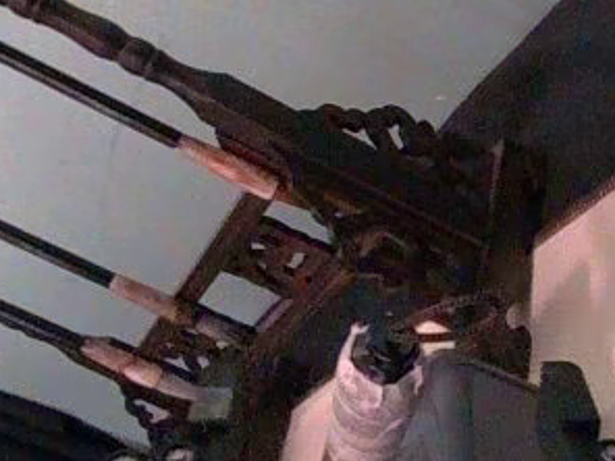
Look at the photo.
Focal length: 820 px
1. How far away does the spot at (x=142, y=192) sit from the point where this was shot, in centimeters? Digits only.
65.5
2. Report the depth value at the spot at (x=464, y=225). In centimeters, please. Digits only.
30.2
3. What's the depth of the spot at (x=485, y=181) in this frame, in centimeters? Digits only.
32.1
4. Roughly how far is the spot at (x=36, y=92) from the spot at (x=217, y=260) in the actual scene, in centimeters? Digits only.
28.7
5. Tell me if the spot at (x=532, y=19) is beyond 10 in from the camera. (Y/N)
Y.
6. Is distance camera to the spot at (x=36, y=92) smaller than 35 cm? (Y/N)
N.
